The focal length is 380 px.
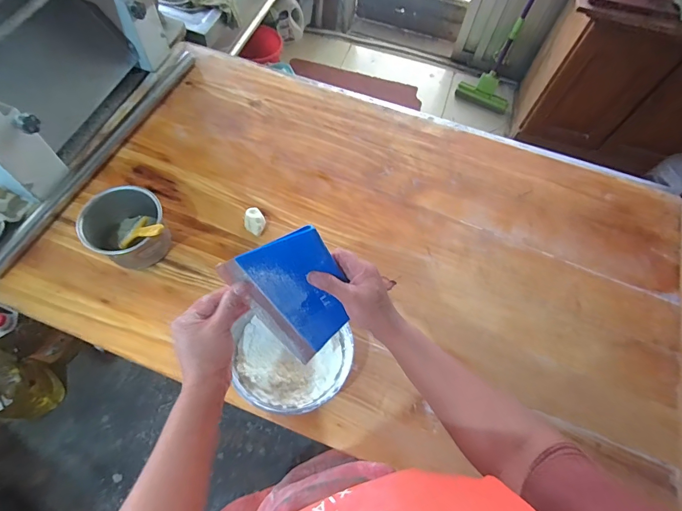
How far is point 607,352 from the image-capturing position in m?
0.722

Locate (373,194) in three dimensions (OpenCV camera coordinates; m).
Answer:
(0.070, -0.133, 0.843)

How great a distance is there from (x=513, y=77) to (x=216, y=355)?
93.35 inches

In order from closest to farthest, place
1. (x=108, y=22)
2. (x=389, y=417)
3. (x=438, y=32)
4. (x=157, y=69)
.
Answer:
1. (x=389, y=417)
2. (x=108, y=22)
3. (x=157, y=69)
4. (x=438, y=32)

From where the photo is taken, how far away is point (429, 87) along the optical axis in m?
2.253

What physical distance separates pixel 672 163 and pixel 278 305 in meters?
2.145

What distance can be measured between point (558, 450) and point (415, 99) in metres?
2.130

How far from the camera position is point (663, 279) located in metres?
0.806

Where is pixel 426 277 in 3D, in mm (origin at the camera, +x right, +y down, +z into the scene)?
(166, 44, 750)

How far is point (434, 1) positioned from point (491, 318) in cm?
228.8

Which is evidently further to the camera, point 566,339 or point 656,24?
point 656,24

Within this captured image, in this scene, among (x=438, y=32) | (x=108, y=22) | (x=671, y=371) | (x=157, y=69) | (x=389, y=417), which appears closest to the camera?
(x=389, y=417)

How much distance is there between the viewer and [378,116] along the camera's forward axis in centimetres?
94.4

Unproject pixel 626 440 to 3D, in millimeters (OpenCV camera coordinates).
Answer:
(490, 319, 662)

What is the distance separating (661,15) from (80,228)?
5.898 ft

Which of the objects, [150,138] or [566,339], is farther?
[150,138]

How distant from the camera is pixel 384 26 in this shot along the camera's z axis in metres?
2.542

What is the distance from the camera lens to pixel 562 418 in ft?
2.187

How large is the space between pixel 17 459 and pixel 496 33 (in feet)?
9.281

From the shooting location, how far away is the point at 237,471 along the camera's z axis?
1.321 metres

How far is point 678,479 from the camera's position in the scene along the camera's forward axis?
0.634m

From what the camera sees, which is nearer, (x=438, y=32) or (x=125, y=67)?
(x=125, y=67)

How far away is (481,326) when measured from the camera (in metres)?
0.727
